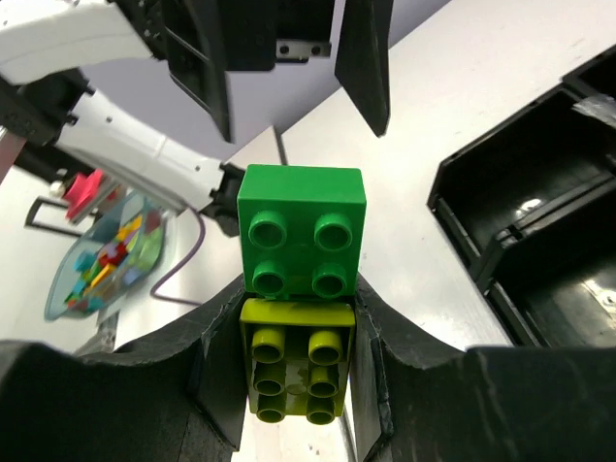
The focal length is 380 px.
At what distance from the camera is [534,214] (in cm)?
32.4

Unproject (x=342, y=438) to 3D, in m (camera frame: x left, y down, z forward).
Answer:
(-0.038, 0.225, 0.412)

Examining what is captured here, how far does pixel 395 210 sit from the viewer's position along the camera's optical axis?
523 millimetres

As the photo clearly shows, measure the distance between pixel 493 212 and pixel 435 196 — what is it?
0.069m

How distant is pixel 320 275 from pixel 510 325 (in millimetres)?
300

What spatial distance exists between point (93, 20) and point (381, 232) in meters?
0.388

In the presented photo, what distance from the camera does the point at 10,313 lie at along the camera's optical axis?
1399 mm

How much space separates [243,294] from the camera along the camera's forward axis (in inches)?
4.50

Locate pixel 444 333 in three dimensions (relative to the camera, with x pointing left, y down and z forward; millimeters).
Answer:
(-145, 109, 401)

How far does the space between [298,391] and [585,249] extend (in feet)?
1.129

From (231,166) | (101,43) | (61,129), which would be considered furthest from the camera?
(231,166)

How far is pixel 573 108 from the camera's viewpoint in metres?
0.339

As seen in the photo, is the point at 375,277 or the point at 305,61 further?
the point at 375,277

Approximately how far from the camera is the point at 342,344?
0.109 meters

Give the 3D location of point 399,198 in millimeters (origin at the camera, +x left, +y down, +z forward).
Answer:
(-127, -45, 528)

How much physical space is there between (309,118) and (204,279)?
0.381 meters

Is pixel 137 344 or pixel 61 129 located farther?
pixel 61 129

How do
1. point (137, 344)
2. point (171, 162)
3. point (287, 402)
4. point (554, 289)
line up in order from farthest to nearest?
point (171, 162), point (554, 289), point (287, 402), point (137, 344)

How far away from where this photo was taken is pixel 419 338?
0.080m

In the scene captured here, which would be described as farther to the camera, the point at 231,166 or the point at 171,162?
the point at 231,166

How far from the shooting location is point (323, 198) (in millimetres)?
95

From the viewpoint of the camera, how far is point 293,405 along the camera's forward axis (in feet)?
0.417

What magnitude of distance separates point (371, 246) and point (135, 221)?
660 mm
